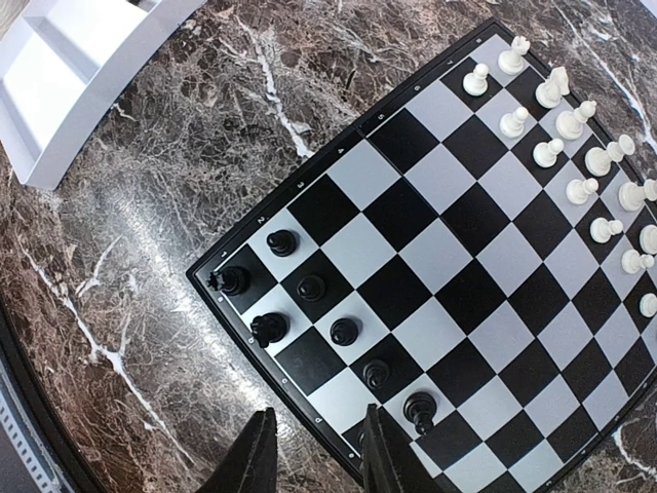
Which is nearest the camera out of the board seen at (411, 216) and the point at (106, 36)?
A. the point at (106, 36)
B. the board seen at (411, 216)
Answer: B
